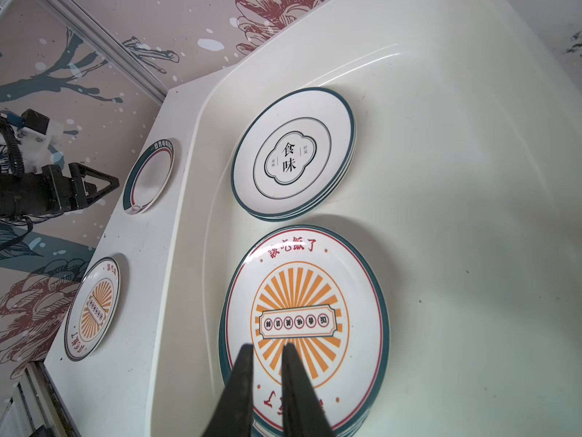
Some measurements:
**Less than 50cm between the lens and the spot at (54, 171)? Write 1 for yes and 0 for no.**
1

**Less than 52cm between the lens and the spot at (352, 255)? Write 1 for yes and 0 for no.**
1

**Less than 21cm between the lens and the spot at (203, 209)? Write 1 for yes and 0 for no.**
0

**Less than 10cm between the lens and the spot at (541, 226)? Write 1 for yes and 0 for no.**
0

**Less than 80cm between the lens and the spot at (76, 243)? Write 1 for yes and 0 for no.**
1

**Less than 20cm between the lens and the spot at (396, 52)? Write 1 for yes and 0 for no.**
0

